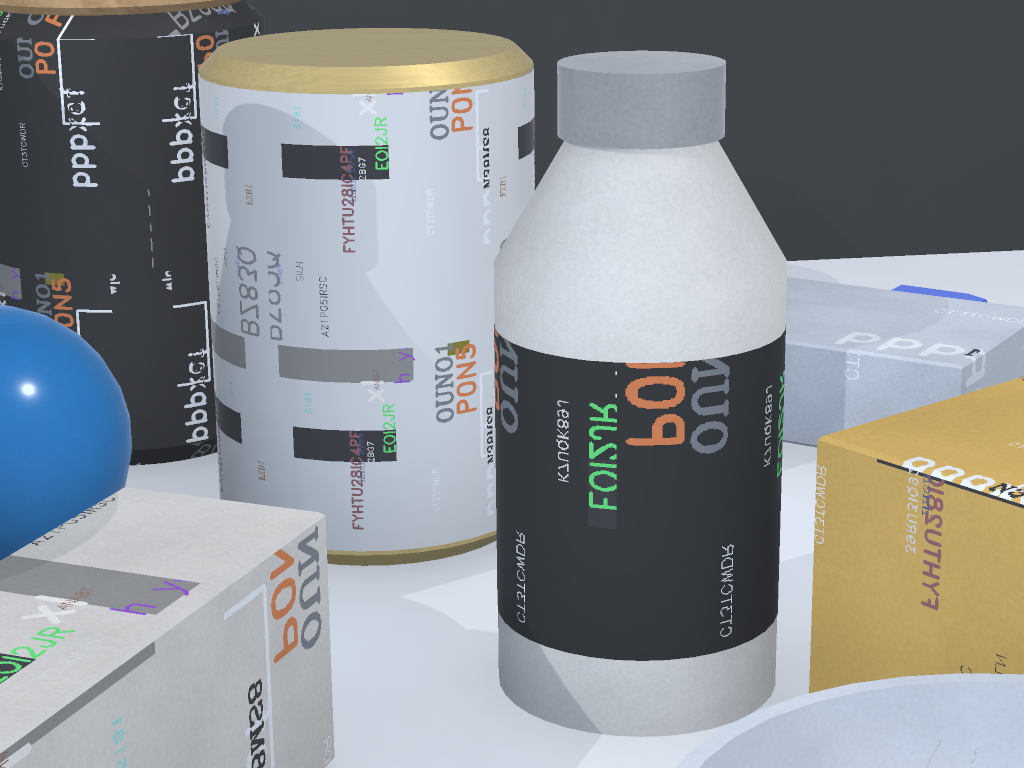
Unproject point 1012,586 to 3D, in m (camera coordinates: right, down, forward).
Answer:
(0.080, 0.032, 0.336)

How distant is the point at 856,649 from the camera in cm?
36.6

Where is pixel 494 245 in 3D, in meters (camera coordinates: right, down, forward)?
(-0.004, -0.030, 0.453)

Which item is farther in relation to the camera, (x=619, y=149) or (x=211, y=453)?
(x=211, y=453)

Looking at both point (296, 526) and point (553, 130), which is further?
point (553, 130)

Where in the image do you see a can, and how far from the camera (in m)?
(363, 276), 0.442 m

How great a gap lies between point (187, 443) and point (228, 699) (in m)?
0.202

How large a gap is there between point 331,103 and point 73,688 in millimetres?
173

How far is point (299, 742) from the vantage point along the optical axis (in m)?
0.360

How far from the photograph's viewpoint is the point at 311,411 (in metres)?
0.453

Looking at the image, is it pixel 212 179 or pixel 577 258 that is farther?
pixel 212 179

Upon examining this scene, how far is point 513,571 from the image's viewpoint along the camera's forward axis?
38.8 cm

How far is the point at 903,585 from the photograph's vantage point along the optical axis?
35.4 centimetres

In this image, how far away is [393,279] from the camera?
44.3 cm

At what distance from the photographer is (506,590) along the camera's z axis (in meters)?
0.393

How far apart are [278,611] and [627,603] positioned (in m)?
0.065

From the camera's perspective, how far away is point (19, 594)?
32.6cm

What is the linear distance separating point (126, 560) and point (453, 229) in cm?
13.2
